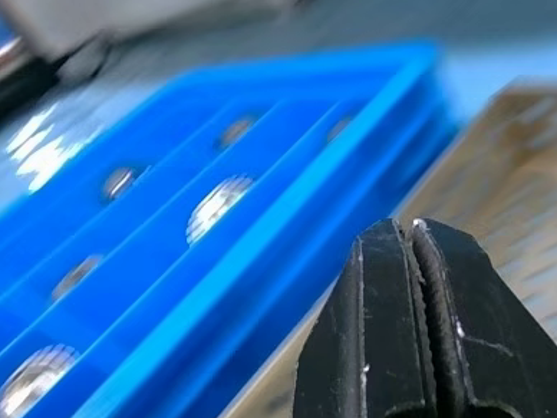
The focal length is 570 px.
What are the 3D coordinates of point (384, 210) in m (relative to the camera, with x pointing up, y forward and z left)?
(-0.001, 0.238, -0.045)

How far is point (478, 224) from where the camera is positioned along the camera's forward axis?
0.747 ft

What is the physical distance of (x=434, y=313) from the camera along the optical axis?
2.78 inches

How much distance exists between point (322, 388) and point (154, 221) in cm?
24.7

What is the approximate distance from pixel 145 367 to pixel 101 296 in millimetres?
110

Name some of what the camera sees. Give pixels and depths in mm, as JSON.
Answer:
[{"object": "blue tray", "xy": [180, 263], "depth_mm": 250}]

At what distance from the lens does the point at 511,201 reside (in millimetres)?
228

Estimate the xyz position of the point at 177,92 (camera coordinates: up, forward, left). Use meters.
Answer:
(0.079, 0.390, 0.067)

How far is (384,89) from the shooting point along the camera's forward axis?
244mm

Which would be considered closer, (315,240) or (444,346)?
(444,346)

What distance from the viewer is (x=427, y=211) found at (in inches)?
8.44

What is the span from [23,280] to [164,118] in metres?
0.142

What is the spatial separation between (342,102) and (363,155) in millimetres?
57

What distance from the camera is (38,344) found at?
270mm

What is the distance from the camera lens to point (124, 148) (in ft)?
1.301

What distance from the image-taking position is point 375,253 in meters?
0.080

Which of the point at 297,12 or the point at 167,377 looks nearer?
the point at 167,377

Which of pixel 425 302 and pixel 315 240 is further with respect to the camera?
pixel 315 240
